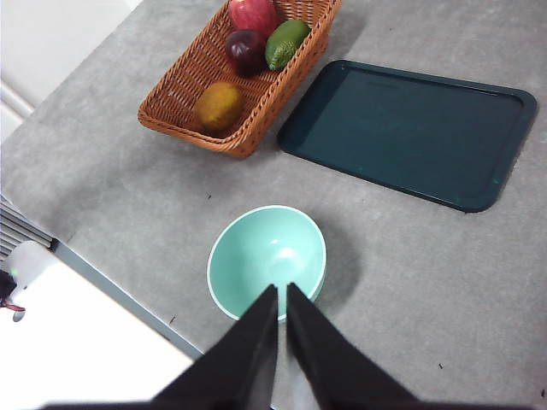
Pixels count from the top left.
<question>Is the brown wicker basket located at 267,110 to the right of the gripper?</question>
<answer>no</answer>
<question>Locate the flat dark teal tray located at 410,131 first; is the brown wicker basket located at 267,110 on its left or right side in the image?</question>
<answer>left</answer>
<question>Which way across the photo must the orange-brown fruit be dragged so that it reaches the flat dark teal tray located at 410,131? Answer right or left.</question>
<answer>right</answer>
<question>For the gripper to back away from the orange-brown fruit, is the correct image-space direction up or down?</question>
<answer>down</answer>
